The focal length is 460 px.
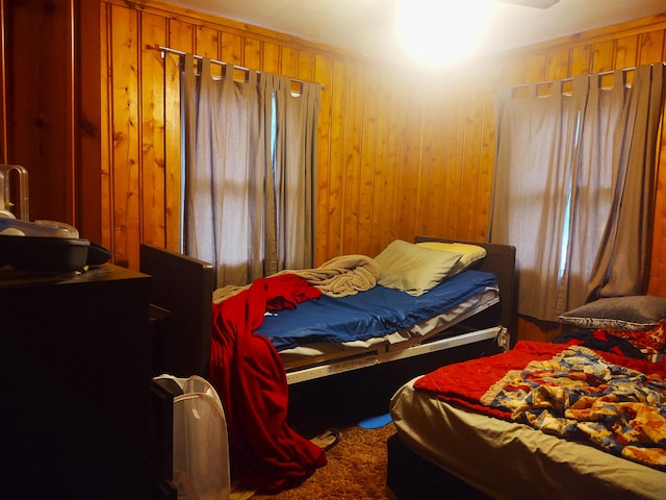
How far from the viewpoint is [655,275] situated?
2779 mm

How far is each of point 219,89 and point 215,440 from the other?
7.18 feet

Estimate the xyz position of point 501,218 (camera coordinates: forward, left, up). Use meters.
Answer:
(3.44, -1.27, 0.24)

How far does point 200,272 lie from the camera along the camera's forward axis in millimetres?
1790

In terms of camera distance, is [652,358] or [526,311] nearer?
[652,358]

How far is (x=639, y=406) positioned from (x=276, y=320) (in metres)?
1.52

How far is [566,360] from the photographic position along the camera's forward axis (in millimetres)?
1926

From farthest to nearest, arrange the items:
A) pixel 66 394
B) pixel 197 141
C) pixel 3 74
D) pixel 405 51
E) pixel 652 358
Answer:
pixel 405 51 > pixel 197 141 > pixel 652 358 > pixel 3 74 > pixel 66 394

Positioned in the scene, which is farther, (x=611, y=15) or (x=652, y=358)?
(x=611, y=15)

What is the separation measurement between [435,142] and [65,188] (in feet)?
10.8

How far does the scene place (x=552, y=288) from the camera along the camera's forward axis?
10.4ft

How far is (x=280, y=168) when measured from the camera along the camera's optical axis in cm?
325

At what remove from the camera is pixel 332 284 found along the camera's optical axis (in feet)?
9.65

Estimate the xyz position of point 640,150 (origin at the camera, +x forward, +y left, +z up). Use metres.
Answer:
(2.73, -1.84, 0.59)

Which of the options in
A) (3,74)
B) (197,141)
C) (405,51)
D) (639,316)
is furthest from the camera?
(405,51)

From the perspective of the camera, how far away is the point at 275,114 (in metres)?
3.23

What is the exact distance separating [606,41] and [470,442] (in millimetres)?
2749

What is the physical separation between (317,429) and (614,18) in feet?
9.78

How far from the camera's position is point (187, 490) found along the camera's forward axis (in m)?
1.56

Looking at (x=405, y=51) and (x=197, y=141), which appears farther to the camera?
(x=405, y=51)

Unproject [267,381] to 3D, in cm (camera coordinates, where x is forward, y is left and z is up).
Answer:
(194, 28, -56)

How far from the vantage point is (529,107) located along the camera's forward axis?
10.7 feet

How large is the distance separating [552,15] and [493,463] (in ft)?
8.51
